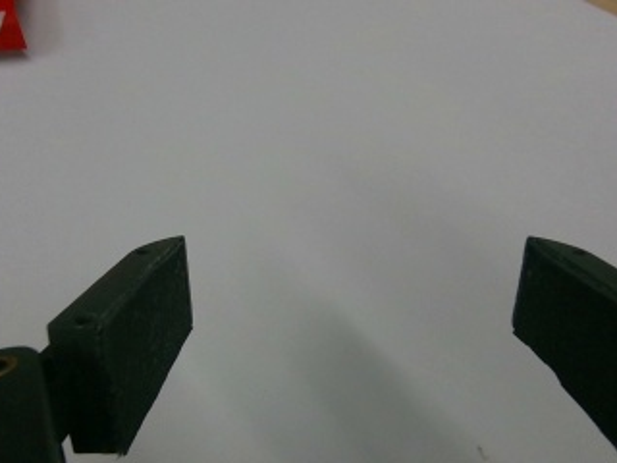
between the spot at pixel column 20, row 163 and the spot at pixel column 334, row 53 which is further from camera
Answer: The spot at pixel column 334, row 53
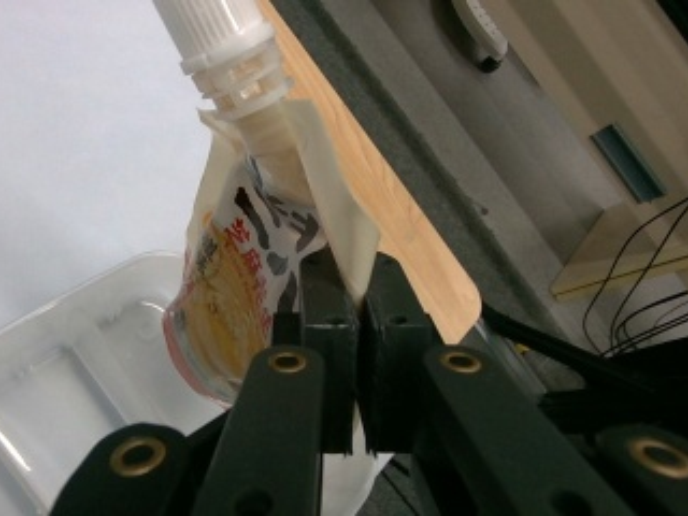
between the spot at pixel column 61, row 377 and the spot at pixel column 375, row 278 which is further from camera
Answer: The spot at pixel column 61, row 377
